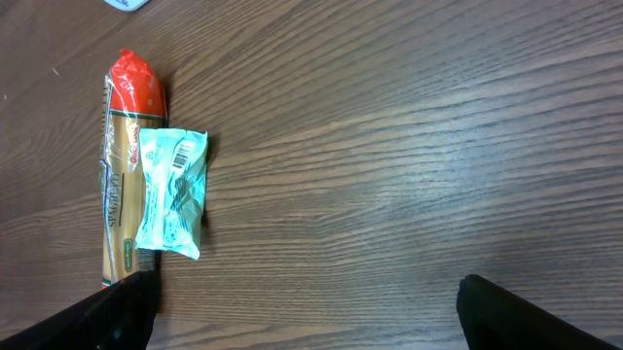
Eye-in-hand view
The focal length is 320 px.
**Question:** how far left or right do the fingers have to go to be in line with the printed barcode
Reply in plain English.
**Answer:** 0.123 m left, more or less.

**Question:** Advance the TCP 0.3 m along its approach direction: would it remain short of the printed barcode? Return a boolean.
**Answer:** False

